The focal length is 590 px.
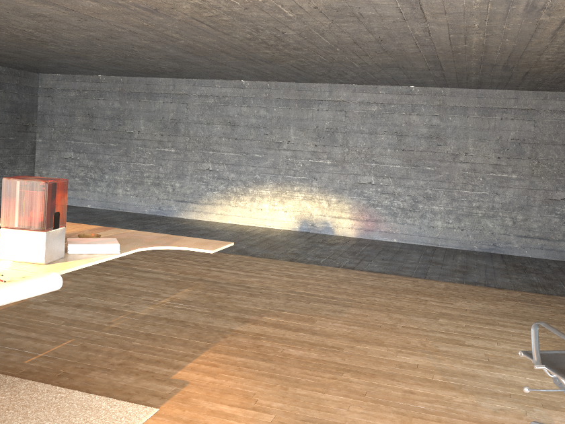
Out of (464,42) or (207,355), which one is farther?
(464,42)

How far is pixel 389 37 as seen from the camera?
213 inches

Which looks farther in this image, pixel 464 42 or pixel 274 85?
pixel 274 85

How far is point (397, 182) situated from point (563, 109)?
278 cm

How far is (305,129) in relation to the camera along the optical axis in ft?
33.7

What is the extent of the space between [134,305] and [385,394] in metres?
2.43

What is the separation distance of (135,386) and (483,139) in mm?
7443

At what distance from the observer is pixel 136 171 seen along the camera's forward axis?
37.3 feet

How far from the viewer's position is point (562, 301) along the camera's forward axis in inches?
250

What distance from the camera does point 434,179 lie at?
9.70m

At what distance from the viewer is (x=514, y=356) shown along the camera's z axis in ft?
14.9

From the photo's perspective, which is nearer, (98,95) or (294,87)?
(294,87)

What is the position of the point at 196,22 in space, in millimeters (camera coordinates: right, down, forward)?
(-788, -1724, 5296)

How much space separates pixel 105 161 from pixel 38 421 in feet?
29.5

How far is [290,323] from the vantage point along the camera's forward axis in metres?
4.98

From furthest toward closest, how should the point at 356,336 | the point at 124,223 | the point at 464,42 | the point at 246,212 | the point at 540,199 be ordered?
1. the point at 246,212
2. the point at 124,223
3. the point at 540,199
4. the point at 464,42
5. the point at 356,336

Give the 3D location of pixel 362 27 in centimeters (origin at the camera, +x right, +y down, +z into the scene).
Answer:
(69, -160, 504)

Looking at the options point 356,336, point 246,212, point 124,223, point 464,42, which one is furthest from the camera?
point 246,212

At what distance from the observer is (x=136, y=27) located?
578cm

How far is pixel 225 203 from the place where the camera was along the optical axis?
1086 cm

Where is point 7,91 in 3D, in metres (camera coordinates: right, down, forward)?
(-5.20, -2.27, 11.08)

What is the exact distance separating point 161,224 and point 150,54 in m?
3.38

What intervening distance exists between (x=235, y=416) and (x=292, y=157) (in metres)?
7.41
